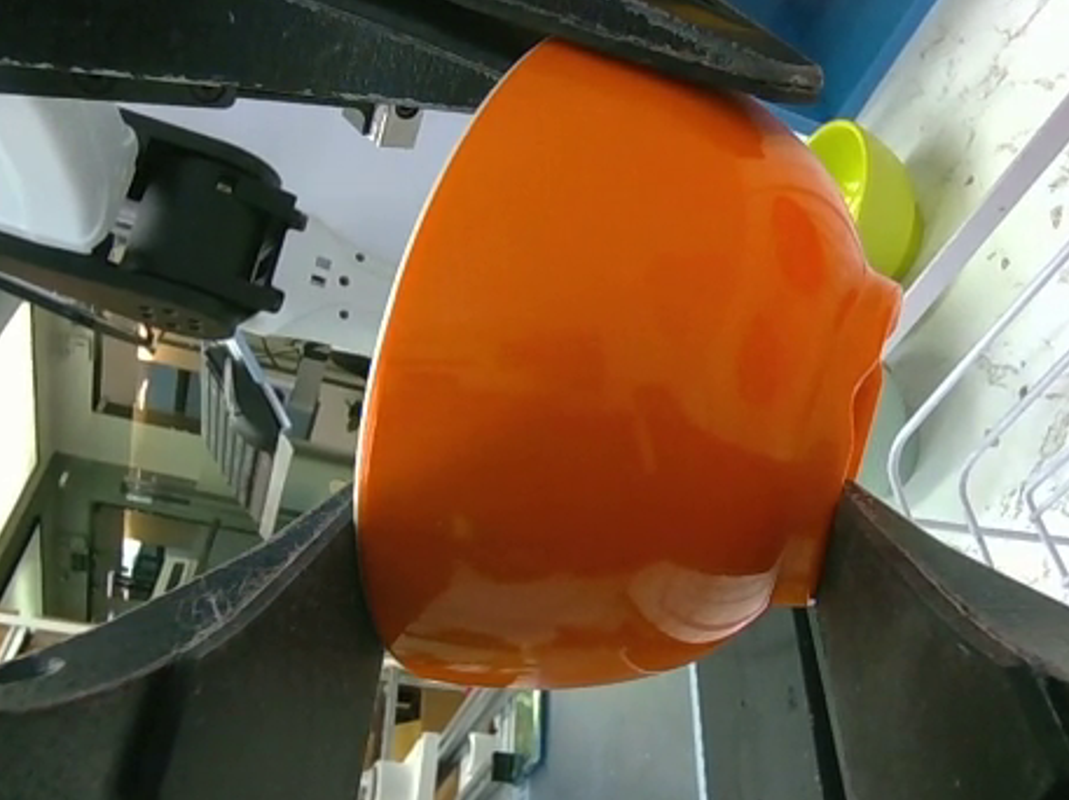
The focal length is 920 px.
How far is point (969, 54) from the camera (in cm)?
51.0
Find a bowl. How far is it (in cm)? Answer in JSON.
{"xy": [637, 326], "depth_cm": 11.4}
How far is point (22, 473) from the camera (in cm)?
455.0
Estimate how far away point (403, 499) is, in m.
0.113
